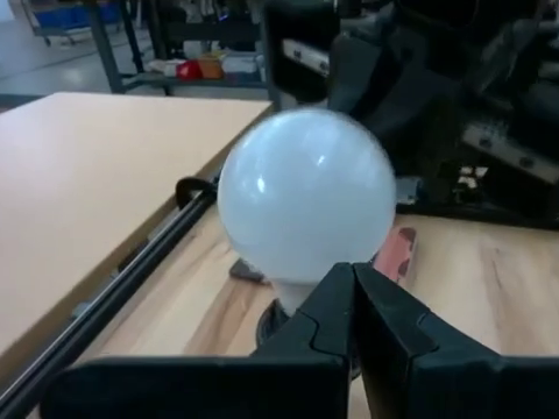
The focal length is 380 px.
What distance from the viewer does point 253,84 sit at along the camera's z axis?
98.18 inches

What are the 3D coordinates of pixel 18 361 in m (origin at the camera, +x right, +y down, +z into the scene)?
(-0.276, 0.162, 0.426)

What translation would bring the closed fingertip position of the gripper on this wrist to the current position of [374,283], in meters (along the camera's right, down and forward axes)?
(0.001, -0.003, -0.022)

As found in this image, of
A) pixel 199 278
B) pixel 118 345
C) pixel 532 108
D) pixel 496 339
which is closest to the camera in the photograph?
pixel 532 108

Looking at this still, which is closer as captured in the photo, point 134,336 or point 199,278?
point 134,336

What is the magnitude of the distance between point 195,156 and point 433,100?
0.679 m

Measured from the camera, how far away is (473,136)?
0.580ft

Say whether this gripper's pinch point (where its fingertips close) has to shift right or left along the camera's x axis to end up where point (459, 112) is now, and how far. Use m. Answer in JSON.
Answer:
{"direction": "right", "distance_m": 0.061}

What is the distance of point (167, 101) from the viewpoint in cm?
113.0

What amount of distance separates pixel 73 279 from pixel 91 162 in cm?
37.7

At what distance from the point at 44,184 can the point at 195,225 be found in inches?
13.61

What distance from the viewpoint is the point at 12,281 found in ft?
1.699

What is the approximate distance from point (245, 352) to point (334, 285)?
34.2 centimetres

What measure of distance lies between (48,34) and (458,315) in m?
6.134

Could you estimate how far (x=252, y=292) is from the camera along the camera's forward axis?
0.468m

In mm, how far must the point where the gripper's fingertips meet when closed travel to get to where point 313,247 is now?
18

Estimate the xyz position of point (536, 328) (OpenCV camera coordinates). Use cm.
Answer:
(27.8, 13.0, 37.8)

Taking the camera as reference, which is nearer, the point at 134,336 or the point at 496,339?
the point at 496,339

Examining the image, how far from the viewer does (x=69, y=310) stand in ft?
1.585

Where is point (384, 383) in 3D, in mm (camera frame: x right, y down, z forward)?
(20, 33, 70)

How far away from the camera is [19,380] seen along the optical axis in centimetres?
38.0

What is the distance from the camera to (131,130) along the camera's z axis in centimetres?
94.7

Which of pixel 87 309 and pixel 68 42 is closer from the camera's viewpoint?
pixel 87 309

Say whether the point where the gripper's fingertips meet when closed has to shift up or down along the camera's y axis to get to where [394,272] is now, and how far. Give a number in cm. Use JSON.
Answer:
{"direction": "down", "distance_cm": 5.9}

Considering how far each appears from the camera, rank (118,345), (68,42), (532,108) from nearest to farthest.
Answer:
(532,108) → (118,345) → (68,42)

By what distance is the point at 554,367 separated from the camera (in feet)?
0.104

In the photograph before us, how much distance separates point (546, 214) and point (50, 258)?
0.588 m
